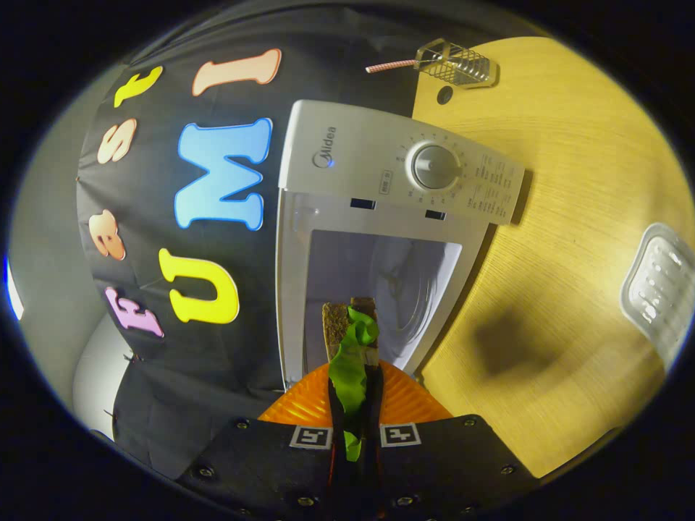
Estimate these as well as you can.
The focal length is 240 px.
What's the range from the camera to the open Midea microwave seen at [393, 174]? Use centimeters. No need to be exact.
=> 16 cm.
What's the range from the camera to the orange plate seen at [404, 405]? Use centimeters. No need to be exact.
=> 8 cm.
What's the range from the camera to the spot at [327, 95]? Use centimeters. No need to be exact.
=> 48 cm.
What's the range from the camera to the spot at [254, 116]? Use centimeters. No need to be exact.
=> 49 cm.
What's the range from the camera to the spot at [213, 354]? Use centimeters. No need to be exact.
=> 83 cm.
What's the range from the camera to the spot at [533, 138]? Use centimeters. No need to be exact.
=> 18 cm.
